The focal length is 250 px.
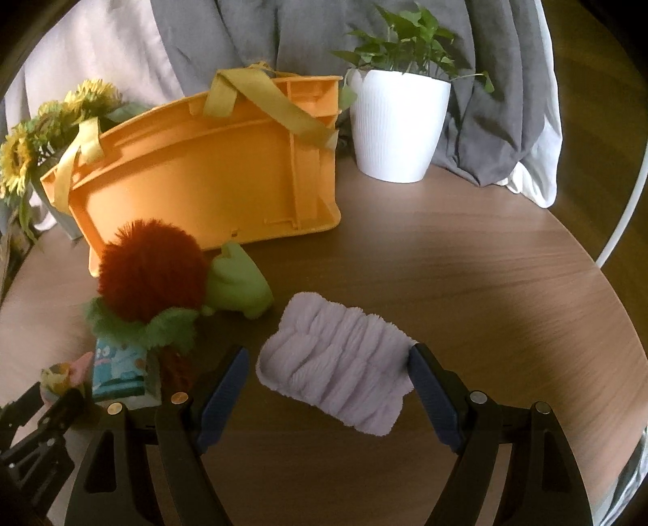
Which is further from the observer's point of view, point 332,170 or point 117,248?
point 332,170

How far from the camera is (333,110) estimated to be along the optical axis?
145mm

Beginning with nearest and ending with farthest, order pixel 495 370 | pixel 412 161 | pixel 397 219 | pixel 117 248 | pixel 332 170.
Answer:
pixel 117 248 → pixel 495 370 → pixel 332 170 → pixel 397 219 → pixel 412 161

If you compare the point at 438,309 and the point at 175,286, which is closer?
the point at 175,286

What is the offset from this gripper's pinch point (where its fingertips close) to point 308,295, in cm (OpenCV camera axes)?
(-1.1, -2.8, 0.1)

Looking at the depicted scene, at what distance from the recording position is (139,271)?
0.354 feet

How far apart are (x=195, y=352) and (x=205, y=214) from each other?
117 millimetres

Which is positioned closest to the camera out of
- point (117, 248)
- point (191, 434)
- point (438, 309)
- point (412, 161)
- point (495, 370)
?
point (191, 434)

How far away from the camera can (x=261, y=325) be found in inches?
6.56

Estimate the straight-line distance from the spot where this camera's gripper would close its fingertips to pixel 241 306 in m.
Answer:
0.061

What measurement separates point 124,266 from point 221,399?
9.6 centimetres

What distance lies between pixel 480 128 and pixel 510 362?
36.3 centimetres

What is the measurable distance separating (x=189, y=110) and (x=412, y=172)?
0.916ft

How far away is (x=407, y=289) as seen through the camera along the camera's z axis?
189mm

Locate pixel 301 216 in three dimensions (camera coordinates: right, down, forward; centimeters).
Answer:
(-2.4, -5.4, 21.3)

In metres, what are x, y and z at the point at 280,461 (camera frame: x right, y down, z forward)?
(-0.026, 0.099, 0.106)

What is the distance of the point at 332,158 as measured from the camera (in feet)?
0.656

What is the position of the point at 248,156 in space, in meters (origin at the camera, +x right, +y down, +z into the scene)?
(-0.059, -0.092, 0.165)

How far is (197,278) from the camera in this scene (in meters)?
0.132

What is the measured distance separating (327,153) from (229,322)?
0.153m

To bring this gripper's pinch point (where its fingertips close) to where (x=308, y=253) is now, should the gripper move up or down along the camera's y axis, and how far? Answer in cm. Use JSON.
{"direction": "up", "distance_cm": 5.8}

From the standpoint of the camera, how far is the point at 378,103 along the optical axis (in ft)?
0.757

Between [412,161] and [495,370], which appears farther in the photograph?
[412,161]

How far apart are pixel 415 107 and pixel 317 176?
0.159 meters

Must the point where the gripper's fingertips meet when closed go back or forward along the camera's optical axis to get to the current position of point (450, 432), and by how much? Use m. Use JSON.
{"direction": "back", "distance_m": 0.067}

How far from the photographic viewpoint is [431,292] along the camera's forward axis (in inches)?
7.34

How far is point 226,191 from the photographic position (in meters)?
0.184
